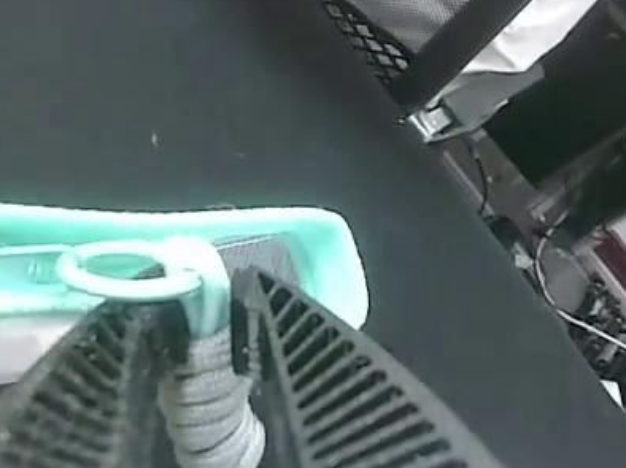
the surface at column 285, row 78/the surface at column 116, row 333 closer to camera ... the surface at column 116, row 333
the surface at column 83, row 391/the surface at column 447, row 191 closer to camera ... the surface at column 83, row 391
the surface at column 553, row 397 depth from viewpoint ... 0.454 m
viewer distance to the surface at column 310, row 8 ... 0.499 m
